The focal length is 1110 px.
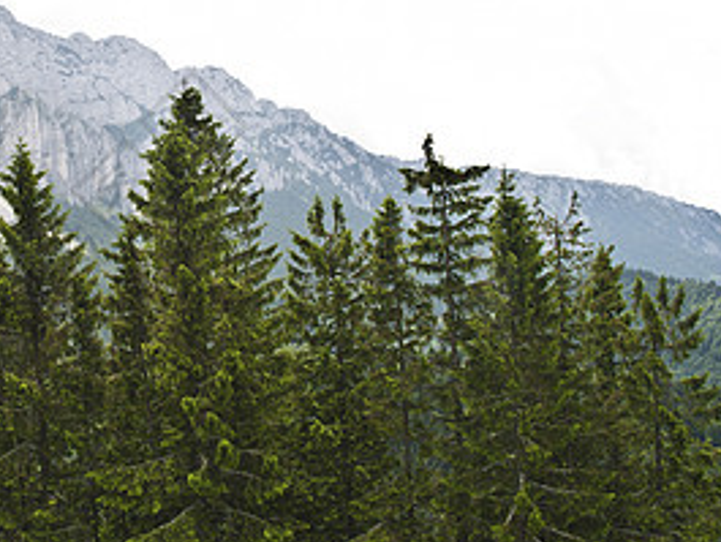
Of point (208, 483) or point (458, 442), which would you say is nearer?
point (208, 483)

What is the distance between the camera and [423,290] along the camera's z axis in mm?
28387

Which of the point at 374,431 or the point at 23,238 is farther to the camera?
the point at 374,431

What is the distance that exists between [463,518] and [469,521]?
13 centimetres

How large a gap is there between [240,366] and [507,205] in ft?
26.4

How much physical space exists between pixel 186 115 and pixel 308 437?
7.63 m

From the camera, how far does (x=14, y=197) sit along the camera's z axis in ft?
75.6

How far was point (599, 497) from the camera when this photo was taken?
2460 cm

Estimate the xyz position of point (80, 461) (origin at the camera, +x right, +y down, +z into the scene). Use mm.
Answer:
(-6211, 4227, 23959)

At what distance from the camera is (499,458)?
24.7m

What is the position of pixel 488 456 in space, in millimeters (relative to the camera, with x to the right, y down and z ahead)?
(2415, 3885, 24985)

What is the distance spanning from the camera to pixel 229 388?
22238 mm

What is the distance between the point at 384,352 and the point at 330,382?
1538 millimetres

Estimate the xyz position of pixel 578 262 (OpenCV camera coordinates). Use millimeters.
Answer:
(4580, -209, 27130)

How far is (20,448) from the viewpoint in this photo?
74.8 feet

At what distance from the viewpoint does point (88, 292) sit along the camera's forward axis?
24.0 meters

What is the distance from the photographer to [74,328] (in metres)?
23.7

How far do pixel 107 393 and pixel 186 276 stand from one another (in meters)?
3.41

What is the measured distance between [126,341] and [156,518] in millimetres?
3800

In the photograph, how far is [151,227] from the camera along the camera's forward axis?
23.7 meters
